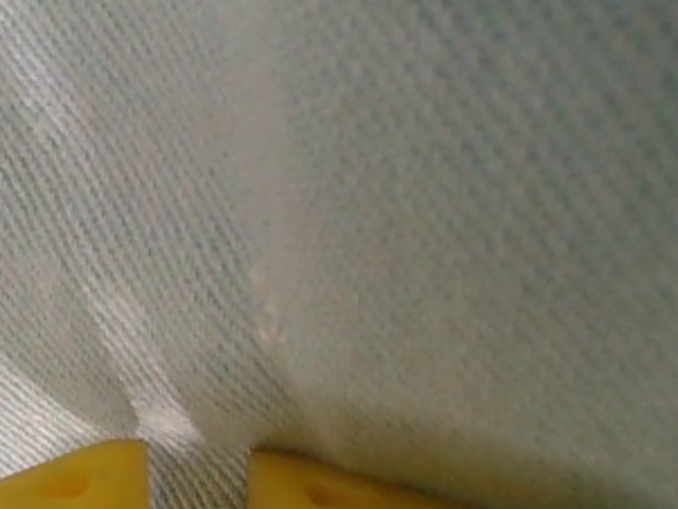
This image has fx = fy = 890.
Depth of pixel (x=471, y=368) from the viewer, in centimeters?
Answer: 6.4 cm
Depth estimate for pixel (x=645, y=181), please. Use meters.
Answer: 0.053 m
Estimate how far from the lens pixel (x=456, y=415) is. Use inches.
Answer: 2.6 in
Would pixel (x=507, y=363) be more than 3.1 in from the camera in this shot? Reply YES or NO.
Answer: NO
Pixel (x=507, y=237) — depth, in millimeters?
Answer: 55 mm
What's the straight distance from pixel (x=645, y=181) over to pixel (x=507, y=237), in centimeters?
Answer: 0.8 cm
